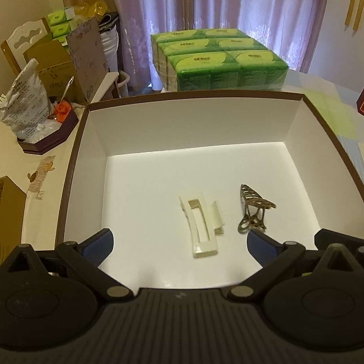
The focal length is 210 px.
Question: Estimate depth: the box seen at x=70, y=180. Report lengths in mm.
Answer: 204 millimetres

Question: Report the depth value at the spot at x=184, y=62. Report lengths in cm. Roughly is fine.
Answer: 36 centimetres

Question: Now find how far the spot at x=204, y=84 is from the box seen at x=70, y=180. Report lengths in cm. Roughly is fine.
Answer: 30 centimetres

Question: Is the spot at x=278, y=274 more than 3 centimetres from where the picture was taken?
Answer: Yes

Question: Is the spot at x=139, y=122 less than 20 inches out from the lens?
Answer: Yes

